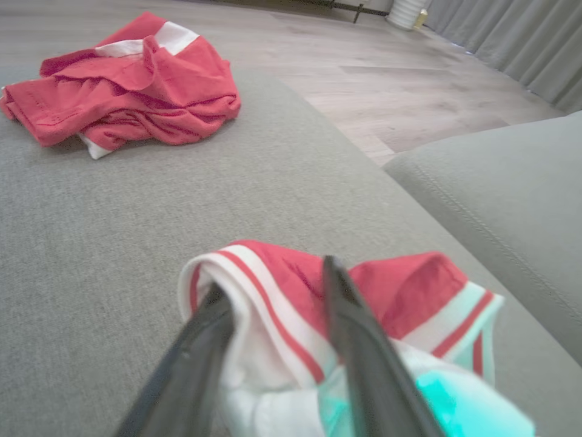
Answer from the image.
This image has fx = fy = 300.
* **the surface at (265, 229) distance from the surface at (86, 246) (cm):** 12.0
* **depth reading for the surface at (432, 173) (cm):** 47.1
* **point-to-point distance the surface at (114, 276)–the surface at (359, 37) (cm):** 256.5
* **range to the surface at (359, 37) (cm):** 227.6
